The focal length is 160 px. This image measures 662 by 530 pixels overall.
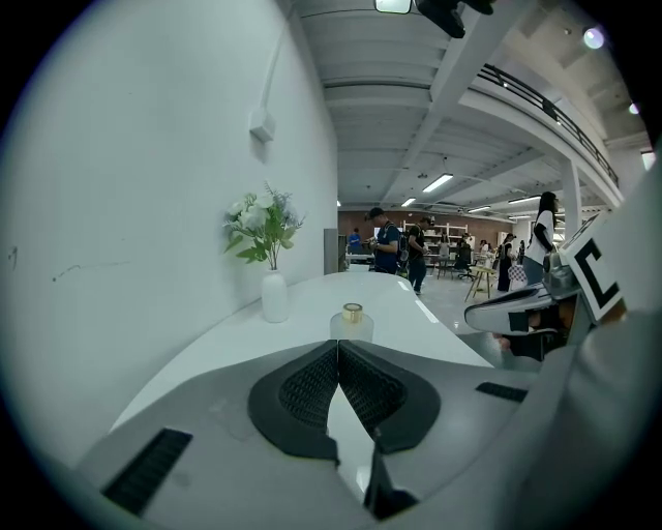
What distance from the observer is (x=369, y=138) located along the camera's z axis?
205.2 cm

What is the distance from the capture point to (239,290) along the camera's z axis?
0.394 m

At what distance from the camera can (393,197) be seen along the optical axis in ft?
12.606

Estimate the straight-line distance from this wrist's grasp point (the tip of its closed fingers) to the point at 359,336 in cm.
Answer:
10.5

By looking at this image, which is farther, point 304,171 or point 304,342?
point 304,171

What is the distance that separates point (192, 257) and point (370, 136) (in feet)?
9.159

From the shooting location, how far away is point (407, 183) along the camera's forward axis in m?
3.671

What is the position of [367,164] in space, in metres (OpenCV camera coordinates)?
(0.722, -2.106, 2.901)

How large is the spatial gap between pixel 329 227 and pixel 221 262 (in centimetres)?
141.3

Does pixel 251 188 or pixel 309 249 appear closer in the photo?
pixel 251 188

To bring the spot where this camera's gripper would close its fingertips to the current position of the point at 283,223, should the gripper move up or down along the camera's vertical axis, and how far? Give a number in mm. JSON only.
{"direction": "up", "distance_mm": 155}

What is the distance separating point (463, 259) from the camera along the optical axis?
142.42 inches

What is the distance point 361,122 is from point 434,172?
2.257 m

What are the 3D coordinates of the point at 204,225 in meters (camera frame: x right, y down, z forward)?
(-0.274, -0.085, 0.274)

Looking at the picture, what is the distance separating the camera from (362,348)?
0.311 feet

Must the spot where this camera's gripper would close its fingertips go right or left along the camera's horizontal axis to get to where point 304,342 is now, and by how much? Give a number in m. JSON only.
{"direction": "left", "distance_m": 0.062}

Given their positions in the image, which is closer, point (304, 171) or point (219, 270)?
point (219, 270)

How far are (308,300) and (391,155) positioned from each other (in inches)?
125.96

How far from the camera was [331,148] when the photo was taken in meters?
1.636

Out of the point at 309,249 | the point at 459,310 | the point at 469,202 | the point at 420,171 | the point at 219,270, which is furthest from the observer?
the point at 469,202

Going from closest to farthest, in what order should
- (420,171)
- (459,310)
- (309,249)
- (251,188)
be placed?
(251,188) < (309,249) < (459,310) < (420,171)

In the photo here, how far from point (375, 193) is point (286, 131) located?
13.250ft

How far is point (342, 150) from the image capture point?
7.986 ft

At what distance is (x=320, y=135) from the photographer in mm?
1103

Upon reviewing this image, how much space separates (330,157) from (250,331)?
188.5cm

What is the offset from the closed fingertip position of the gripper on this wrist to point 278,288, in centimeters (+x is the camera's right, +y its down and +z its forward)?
(-13.0, -0.1, 23.0)

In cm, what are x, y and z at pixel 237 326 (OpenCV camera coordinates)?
(-21.8, 14.1, 31.2)
